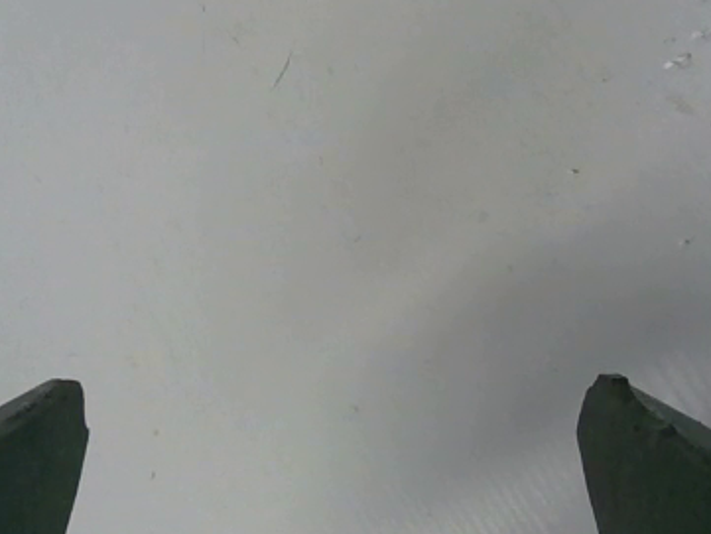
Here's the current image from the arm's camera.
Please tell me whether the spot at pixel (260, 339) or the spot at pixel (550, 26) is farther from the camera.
The spot at pixel (260, 339)
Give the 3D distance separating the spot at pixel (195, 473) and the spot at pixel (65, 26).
Around 192 mm
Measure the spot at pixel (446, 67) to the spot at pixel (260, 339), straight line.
Around 112 mm
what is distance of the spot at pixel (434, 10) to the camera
Around 269 mm
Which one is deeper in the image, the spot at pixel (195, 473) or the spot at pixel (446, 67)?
The spot at pixel (195, 473)
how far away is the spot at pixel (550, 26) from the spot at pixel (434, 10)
Around 39 mm
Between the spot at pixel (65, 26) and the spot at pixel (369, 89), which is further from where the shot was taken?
The spot at pixel (65, 26)
